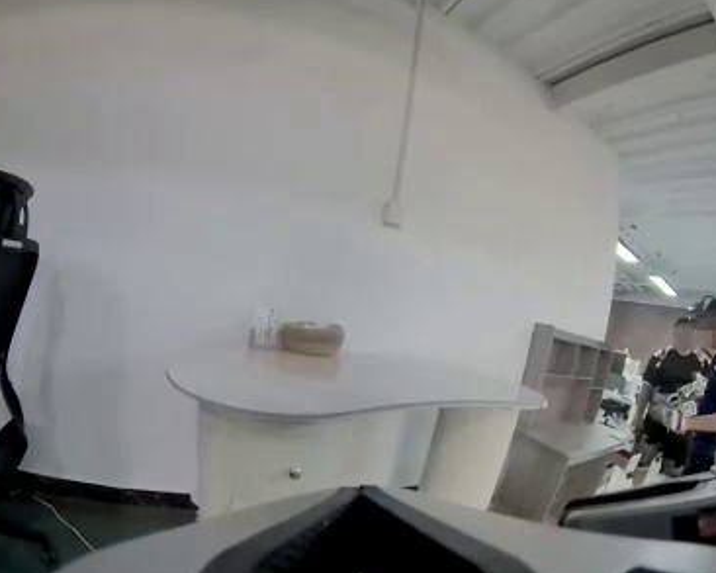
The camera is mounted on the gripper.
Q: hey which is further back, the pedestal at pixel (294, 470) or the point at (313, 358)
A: the point at (313, 358)
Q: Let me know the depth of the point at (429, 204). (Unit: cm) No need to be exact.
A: 121 centimetres
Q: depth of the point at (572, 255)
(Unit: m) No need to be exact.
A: 1.54 metres
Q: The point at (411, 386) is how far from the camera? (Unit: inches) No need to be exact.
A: 29 inches
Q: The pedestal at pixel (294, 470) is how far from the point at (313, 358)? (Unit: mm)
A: 385 millimetres
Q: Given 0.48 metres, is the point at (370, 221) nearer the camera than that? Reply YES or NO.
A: NO
